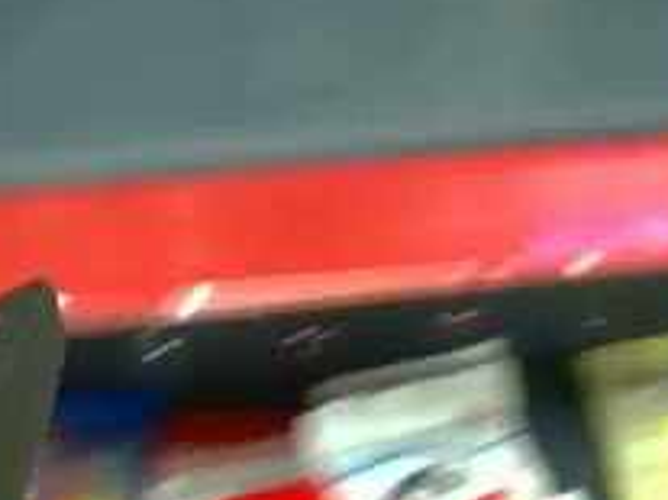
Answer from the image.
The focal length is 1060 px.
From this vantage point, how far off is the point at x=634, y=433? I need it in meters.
0.729 meters
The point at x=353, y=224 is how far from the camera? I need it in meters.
0.326 meters
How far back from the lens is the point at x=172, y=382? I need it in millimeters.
785 millimeters
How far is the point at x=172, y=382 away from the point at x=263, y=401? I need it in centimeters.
6.8 centimeters
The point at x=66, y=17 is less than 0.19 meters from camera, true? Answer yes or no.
No
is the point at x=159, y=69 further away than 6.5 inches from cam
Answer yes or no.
Yes
